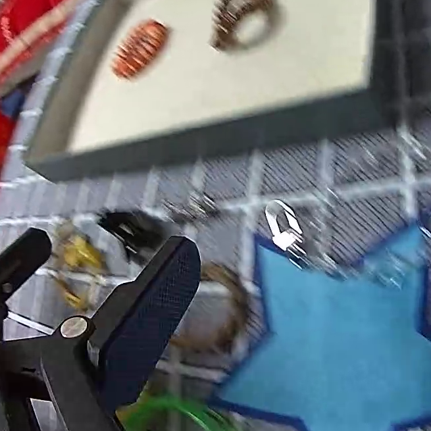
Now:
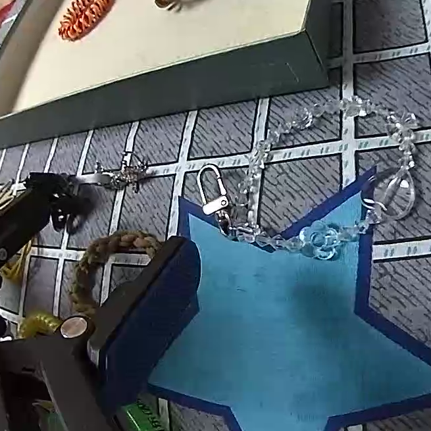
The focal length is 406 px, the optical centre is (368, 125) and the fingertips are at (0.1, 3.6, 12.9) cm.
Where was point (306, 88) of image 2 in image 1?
[364, 129]
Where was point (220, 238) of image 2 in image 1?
[293, 269]
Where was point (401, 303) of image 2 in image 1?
out of view
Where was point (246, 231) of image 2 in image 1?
[317, 262]
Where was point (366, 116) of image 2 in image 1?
[421, 155]
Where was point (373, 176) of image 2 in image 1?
[429, 209]
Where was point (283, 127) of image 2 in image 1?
[345, 165]
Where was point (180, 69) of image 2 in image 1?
[249, 118]
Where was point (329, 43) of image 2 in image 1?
[384, 86]
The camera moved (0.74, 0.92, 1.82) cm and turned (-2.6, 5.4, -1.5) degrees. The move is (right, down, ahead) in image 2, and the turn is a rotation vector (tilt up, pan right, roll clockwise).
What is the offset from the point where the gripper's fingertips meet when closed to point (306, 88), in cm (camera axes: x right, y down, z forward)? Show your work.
In image 1: (364, 129)
Lens distortion: small
With the camera's turn undone = (364, 129) rotated by (2.6, -5.4, 1.5) degrees = (326, 110)
Shift in y = 110 − 88 = 22 px
Pixels from centre = 110 − 125 = -15 px
Depth = (focal length × move down − pixels from centre × move ahead) / shift = (406 × 0.92 − (-15) × 1.82) / 22 = (373.52 − (-27.3)) / 22 = 400.82 / 22 = 18.2 cm
Right of the camera = (x − centre x) × depth / focal length = (306 − 368) × 18.2 / 406 = -2.8 cm
Down from the camera = (y − centre y) × depth / focal length = (88 − 125) × 18.2 / 406 = -1.7 cm
From the fingertips = (right, down, depth) − fingertips = (-2.8, -1.7, 18.2) − (0.1, 3.6, 12.9) = (-2.9, -5.3, 5.3) cm
Is that point where the fingertips would close? no
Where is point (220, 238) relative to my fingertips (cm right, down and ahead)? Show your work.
In image 1: (293, 269)
Lens distortion: too large to triangulate
Estimated depth ≈ 15.0 cm
Right of the camera ≈ -5.9 cm
Down from the camera ≈ 4.5 cm
From the fingertips = (right, down, depth) − fingertips = (-5.9, 4.5, 15.0) − (0.1, 3.6, 12.9) = (-6.0, 0.9, 2.1) cm
Is that point where the fingertips would close? no
